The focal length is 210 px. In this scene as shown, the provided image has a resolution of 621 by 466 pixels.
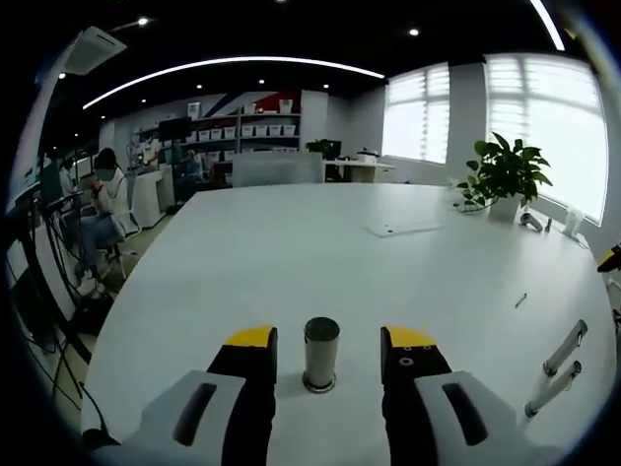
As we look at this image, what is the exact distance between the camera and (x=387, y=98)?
354.9 cm

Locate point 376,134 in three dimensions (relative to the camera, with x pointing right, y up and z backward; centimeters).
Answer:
(142.6, 221.4, -412.8)

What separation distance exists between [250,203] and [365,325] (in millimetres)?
506

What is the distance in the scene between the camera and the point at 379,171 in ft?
10.096

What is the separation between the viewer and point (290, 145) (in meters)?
4.912

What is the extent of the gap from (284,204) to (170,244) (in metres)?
0.341

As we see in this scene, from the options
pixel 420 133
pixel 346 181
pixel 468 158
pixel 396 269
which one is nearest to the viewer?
pixel 396 269

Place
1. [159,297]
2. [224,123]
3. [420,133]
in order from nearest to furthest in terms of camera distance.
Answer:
[159,297]
[420,133]
[224,123]

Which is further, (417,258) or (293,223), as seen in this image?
(293,223)

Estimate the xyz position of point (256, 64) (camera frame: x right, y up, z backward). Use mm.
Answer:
(-1332, 3901, -3554)

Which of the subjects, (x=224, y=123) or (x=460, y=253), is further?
(x=224, y=123)

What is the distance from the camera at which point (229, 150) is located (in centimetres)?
451.0

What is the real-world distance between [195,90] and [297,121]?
2.940m

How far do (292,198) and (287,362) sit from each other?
1.819ft

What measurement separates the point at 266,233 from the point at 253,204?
0.763ft

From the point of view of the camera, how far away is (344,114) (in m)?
5.081

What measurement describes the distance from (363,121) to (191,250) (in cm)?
526.8

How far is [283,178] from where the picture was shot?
93.8 cm

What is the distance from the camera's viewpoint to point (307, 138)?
195.74 inches

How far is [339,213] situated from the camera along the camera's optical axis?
0.522m

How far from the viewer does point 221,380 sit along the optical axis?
58mm

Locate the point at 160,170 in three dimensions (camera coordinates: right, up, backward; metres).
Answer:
(-2.532, 1.039, -2.714)

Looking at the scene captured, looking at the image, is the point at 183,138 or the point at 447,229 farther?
the point at 183,138
